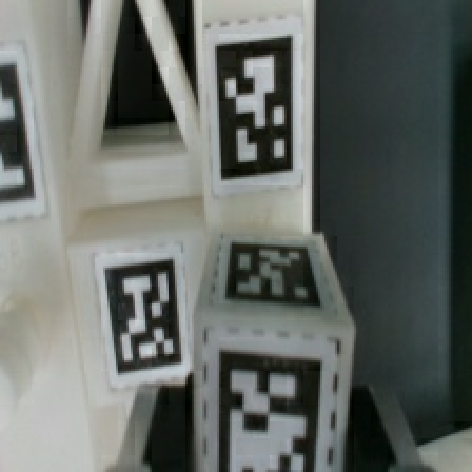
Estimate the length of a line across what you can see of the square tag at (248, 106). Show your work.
Actual size ≈ 2.4 cm
Opposite edges: (209, 106), (300, 106)
Size in pixels = 300 − 209 = 91 px
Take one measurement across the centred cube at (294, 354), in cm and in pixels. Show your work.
Actual size ≈ 3.1 cm
Opposite edges: (194, 354), (350, 354)
Size in pixels = 350 − 194 = 156 px
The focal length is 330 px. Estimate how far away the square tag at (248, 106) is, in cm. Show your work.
Distance = focal length × actual size / size in pixels = 330 × 2.4 / 91 = 8.7 cm
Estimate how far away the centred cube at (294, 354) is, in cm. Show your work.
Distance = focal length × actual size / size in pixels = 330 × 3.1 / 156 = 6.6 cm
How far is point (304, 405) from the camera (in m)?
0.068
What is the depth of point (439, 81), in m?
0.187
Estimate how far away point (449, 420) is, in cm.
23.2
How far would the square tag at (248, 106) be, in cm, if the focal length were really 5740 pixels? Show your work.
Distance = focal length × actual size / size in pixels = 5740 × 2.4 / 91 = 151.4 cm
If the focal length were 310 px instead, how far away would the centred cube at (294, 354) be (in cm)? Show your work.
Distance = focal length × actual size / size in pixels = 310 × 3.1 / 156 = 6.2 cm
